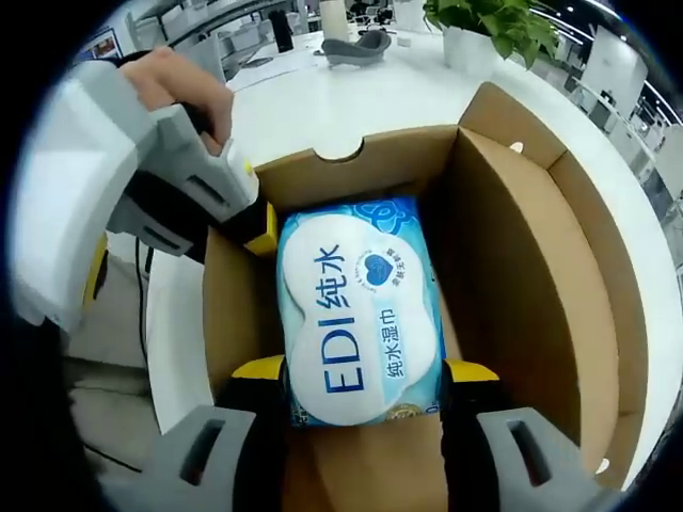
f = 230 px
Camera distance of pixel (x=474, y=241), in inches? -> Roughly 5.0 inches from the viewpoint.
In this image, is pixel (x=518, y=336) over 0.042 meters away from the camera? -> Yes
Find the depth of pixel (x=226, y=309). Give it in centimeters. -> Looks like 9.9 centimeters.
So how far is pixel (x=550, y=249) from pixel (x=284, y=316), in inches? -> Somewhere around 5.5 inches.
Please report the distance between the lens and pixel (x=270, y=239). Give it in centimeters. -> 12.4 centimeters from the camera.
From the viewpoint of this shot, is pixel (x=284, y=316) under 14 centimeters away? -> Yes
